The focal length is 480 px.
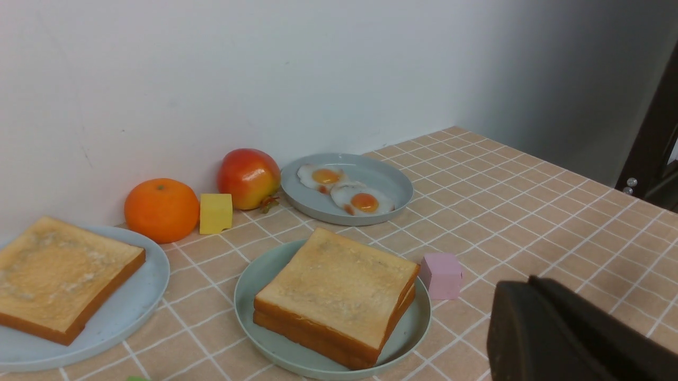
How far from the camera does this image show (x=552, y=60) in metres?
1.135

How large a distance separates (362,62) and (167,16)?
0.304m

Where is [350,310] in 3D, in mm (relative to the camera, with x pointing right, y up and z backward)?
(7, -97, -406)

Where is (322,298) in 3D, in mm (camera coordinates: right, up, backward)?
(-17, -89, -414)

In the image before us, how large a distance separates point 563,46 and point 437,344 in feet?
3.172

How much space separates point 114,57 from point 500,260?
1.553 ft

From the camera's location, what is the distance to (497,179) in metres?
0.760

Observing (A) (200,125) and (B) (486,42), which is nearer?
(A) (200,125)

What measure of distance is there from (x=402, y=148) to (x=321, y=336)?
0.499 meters

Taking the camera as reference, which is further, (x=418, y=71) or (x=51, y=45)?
(x=418, y=71)

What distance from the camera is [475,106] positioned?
3.247ft

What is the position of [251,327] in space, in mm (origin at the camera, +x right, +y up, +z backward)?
(-80, -117, -426)

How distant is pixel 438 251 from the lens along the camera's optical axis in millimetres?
569

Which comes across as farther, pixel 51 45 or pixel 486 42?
pixel 486 42

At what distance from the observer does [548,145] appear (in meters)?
1.331

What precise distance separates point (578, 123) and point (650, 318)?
1050mm

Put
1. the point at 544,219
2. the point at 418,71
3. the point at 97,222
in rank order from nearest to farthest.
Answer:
the point at 97,222 < the point at 544,219 < the point at 418,71

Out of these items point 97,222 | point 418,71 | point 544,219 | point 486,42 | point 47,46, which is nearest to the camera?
point 47,46

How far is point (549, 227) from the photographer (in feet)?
2.114

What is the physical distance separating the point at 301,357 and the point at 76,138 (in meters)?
0.316

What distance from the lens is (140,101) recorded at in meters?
0.514

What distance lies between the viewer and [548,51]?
1102mm

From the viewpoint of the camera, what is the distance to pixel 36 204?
0.489 metres
